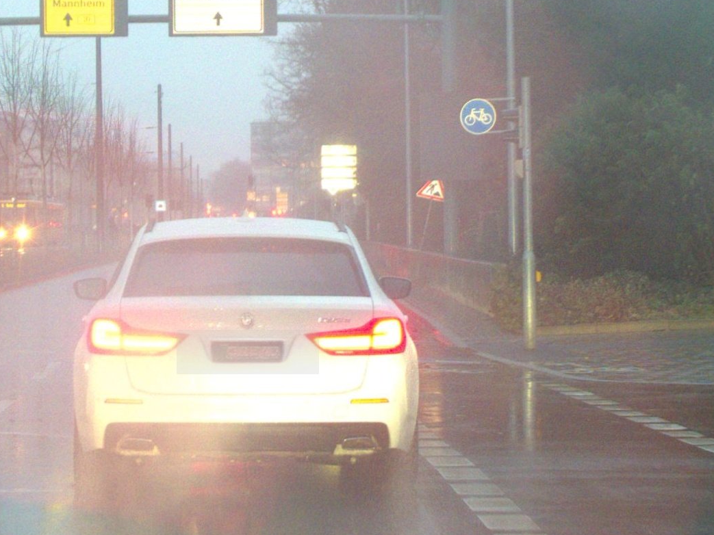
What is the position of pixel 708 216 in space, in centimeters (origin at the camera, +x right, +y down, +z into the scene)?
(528, -76, 3559)

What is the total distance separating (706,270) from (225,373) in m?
25.8

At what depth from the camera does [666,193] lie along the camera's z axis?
34930 mm

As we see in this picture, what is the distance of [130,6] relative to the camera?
50.5 meters

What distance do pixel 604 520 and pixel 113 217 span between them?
2.78 m

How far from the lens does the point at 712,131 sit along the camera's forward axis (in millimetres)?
35257

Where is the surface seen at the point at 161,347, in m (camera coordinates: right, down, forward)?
(-0.94, 0.39, 11.35)

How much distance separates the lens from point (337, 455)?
1149 centimetres

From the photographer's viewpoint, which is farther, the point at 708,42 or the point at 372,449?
the point at 708,42

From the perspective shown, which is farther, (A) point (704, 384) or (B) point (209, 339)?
(A) point (704, 384)

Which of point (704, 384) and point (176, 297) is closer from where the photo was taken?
point (176, 297)

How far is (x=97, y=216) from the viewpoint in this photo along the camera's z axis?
37.1 feet

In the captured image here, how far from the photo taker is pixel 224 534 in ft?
37.2

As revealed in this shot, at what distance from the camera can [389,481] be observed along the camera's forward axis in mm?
11436

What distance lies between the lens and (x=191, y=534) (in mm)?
11311

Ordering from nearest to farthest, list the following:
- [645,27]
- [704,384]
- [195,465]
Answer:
[195,465] < [704,384] < [645,27]

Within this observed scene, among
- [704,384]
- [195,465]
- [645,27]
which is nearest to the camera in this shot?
[195,465]

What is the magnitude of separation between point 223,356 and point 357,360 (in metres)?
0.65

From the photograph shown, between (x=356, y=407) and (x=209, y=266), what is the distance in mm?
982

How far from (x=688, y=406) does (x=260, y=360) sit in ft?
80.5

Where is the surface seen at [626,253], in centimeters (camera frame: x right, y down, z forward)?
(405, -21, 3555)

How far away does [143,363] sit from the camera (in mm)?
11365

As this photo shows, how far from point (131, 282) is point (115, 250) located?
0.58ft
